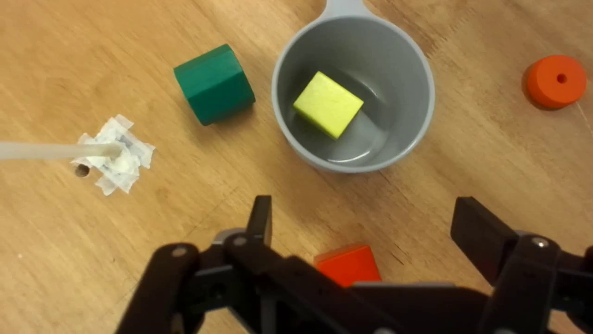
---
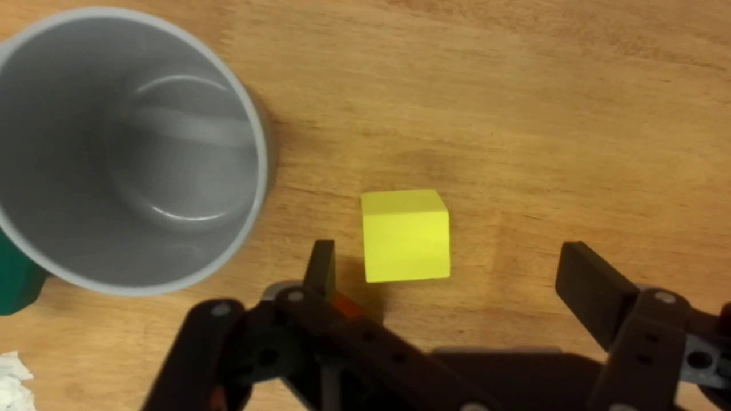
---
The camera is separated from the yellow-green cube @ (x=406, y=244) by 16.3 cm.
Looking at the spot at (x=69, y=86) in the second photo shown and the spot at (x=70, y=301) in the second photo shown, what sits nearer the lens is the spot at (x=69, y=86) in the second photo shown.
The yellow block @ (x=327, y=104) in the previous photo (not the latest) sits 20.2 cm from the camera.
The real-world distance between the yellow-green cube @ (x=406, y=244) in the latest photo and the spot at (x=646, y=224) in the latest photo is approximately 12.2 cm.
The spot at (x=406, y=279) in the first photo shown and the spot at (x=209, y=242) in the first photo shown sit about 13.0 cm from each other.
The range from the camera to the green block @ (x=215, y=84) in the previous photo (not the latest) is 19.6 cm.
